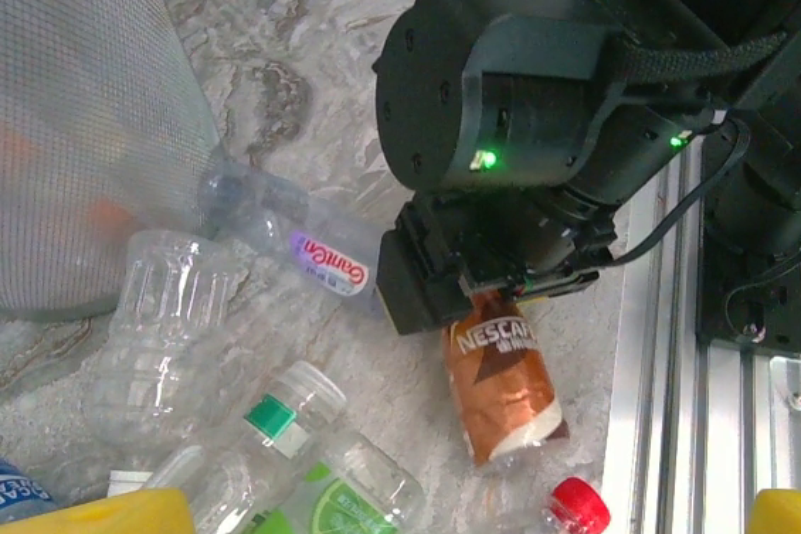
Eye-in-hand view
**If the green-label bottle @ <284, 524> started tipping sideways toward the brown Nescafe bottle @ <499, 383>, which side of the green-label bottle @ <284, 524>, left or right as the camera sees it, would need a brace?**
right

**If the green-label bottle @ <284, 524> were nudged slightly leftward in the image, would it get farther sideways from the brown Nescafe bottle @ <499, 383>?**
yes

**Reading the image line by line, starting at the top like a page of text, which of the aluminium rail @ <681, 468> or the brown Nescafe bottle @ <499, 383> comes earlier?**
the brown Nescafe bottle

